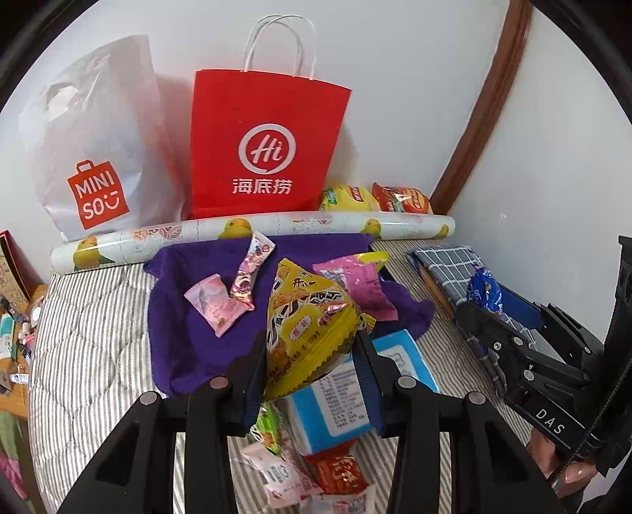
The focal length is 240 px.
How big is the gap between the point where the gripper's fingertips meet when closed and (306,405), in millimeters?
95

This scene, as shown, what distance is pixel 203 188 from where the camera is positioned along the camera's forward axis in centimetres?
33.2

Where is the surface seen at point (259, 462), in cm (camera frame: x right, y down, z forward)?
(-4.8, 17.2, 17.0)

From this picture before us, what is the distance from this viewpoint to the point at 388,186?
1.997 feet

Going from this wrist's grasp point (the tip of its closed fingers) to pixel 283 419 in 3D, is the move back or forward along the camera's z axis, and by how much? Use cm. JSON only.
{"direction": "forward", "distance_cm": 9.0}

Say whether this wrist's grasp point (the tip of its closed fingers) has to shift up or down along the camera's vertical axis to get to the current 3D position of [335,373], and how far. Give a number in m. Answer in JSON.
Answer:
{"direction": "down", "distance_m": 0.057}

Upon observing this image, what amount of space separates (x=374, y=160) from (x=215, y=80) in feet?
1.373

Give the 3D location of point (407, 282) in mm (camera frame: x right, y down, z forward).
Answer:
(178, 14, 429)

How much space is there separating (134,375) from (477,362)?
1.644 feet

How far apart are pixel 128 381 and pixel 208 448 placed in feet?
0.823

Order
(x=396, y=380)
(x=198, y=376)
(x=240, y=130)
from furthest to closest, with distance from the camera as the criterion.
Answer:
(x=240, y=130), (x=198, y=376), (x=396, y=380)

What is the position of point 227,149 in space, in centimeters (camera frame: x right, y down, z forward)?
(-11.9, -17.8, 29.8)

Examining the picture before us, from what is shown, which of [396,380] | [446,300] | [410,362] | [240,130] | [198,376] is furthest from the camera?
[446,300]

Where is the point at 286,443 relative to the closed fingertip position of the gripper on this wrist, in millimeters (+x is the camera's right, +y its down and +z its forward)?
(-25, 131, 67)

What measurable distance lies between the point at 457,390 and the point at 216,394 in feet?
1.158

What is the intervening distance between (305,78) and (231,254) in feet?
0.907

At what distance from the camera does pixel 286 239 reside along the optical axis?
1.243 feet

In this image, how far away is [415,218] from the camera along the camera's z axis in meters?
0.499

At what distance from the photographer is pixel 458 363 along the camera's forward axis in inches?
12.57

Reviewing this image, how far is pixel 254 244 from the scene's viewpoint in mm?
339

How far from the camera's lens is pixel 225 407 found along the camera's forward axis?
0.065 metres

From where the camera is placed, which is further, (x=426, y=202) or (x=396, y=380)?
(x=426, y=202)

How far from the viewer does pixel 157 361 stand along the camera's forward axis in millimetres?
191

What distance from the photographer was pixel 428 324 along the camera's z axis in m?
0.315

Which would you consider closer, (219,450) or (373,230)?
(219,450)

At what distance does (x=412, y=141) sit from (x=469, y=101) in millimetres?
240

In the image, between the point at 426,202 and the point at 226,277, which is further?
the point at 426,202
